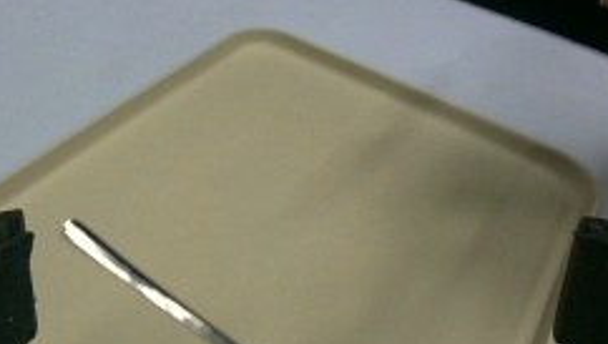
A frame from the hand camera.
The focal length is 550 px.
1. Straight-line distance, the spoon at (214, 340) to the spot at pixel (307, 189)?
Around 11.3 centimeters, point to point.
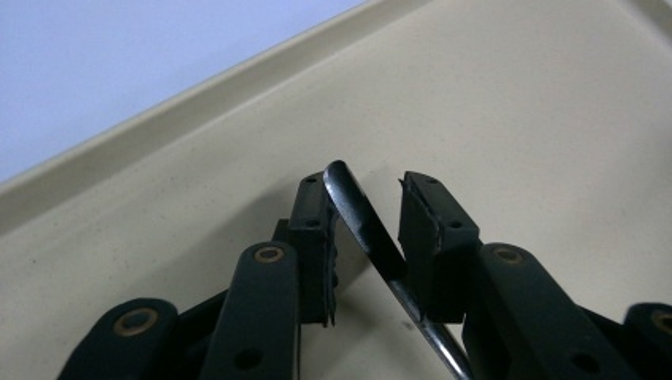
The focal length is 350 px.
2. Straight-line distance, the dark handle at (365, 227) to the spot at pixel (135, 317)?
Around 5.1 centimeters, point to point.
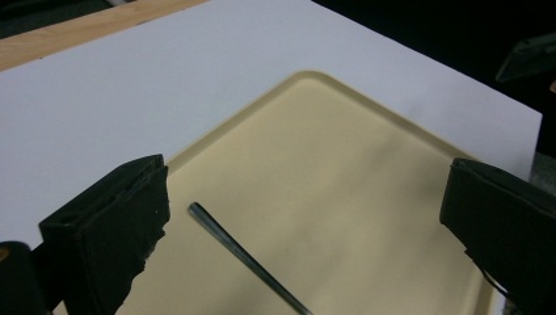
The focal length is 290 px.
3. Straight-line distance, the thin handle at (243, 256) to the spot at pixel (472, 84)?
Around 42.0 centimeters, point to point.
